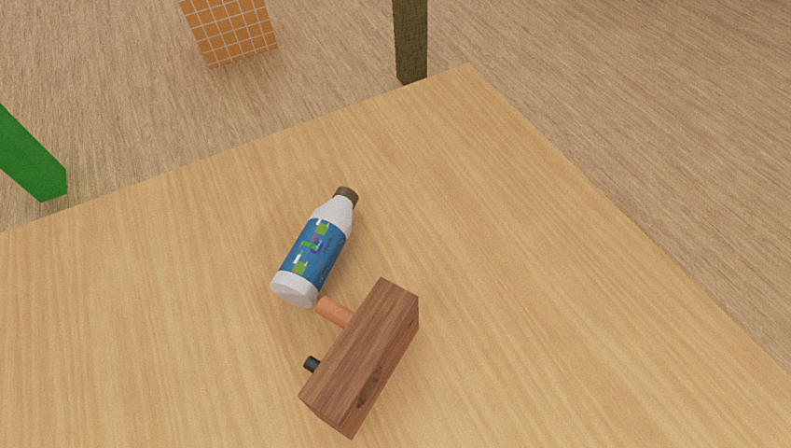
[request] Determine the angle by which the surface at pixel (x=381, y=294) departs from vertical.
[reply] approximately 90 degrees
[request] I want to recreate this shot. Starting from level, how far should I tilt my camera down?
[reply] approximately 55 degrees
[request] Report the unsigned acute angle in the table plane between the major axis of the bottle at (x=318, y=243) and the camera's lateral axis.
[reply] approximately 69 degrees
